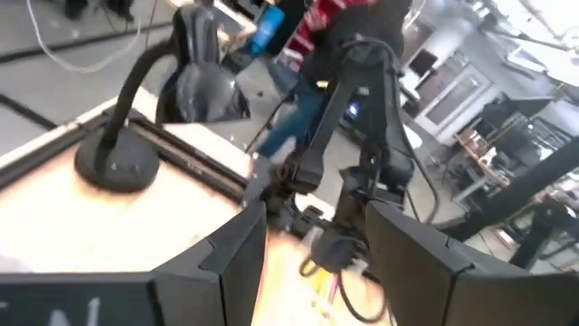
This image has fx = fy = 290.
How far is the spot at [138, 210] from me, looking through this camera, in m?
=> I'd say 0.481 meters.
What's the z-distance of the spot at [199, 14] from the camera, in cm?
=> It's roughly 36.8 centimeters from the lens.
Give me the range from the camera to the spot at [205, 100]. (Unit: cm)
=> I'd estimate 37.8 centimeters.
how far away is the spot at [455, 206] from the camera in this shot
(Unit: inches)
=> Roughly 179.2 inches.
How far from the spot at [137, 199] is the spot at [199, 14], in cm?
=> roughly 31.3 centimeters
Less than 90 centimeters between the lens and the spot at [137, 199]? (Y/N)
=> Y
